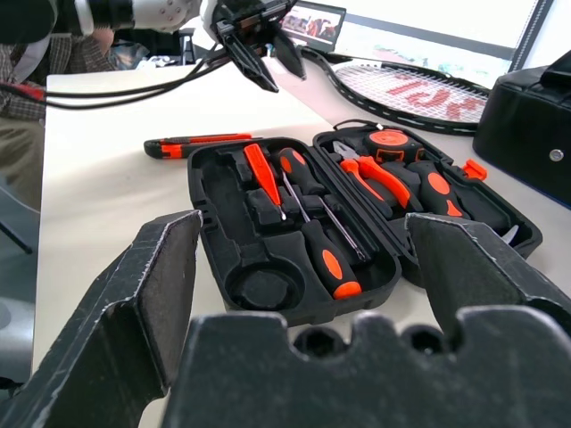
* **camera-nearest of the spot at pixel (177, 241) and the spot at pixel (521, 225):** spot at pixel (177, 241)
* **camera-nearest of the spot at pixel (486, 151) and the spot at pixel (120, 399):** spot at pixel (120, 399)
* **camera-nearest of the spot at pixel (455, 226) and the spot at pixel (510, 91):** spot at pixel (455, 226)
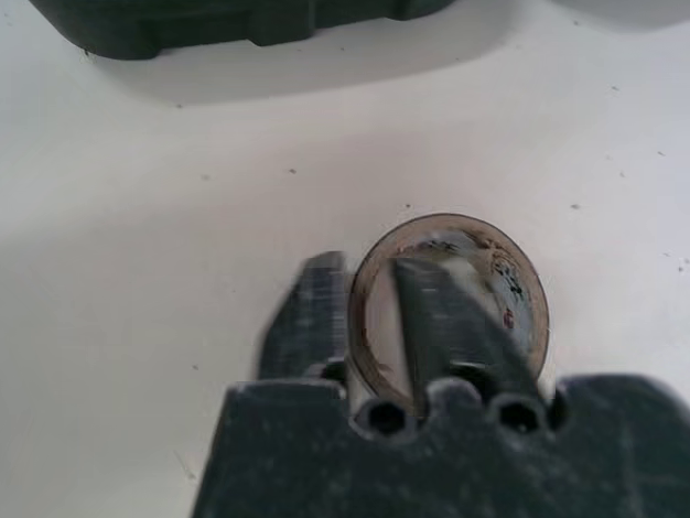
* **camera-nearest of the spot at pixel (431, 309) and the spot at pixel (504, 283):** spot at pixel (431, 309)
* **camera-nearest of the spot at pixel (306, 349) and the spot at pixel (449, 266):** spot at pixel (306, 349)
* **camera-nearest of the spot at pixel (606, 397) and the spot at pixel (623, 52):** spot at pixel (606, 397)
